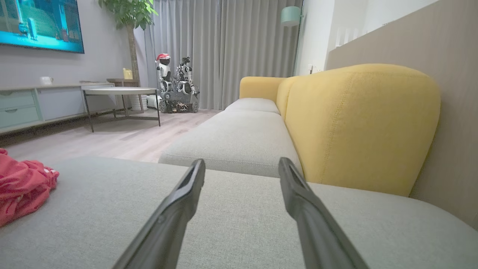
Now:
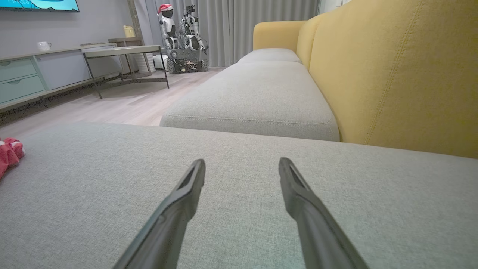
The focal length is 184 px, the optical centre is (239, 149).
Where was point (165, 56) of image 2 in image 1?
[158, 97]
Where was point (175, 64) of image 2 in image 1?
[167, 104]
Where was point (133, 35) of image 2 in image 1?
[131, 77]
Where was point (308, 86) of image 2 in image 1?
[281, 135]
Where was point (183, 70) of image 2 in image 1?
[174, 110]
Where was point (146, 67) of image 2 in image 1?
[139, 105]
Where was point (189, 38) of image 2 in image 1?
[182, 84]
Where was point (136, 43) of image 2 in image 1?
[132, 84]
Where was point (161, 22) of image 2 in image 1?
[158, 68]
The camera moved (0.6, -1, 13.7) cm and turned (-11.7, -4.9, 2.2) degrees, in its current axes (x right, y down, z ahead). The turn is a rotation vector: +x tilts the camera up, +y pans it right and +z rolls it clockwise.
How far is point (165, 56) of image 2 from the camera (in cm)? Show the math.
In image 1: (158, 97)
Lens distortion: small
With the camera's turn undone = (158, 97) rotated by (11.7, 4.9, -2.2) degrees = (168, 59)
Shift in x = 168 - 165 = 3 px, too small to triangulate
Depth ≈ 310.9 cm
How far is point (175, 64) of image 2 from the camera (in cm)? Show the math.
In image 1: (167, 104)
Lens distortion: small
With the camera's turn undone = (167, 104) rotated by (11.7, 4.9, -2.2) degrees = (178, 66)
Shift in x = 178 - 175 = 3 px, too small to triangulate
Depth ≈ 297.7 cm
